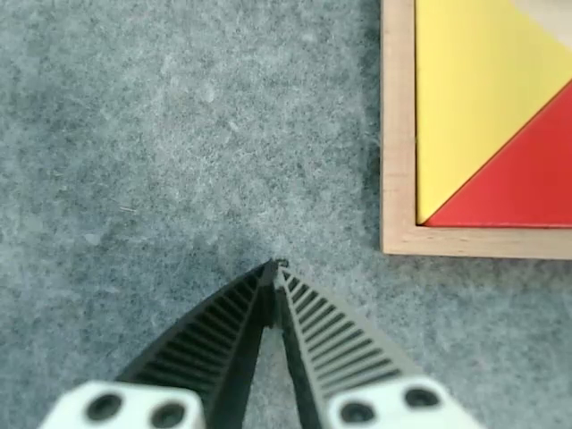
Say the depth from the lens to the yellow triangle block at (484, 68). 12.4 centimeters, roughly.
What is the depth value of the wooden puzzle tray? The wooden puzzle tray sits about 12.4 centimeters away.
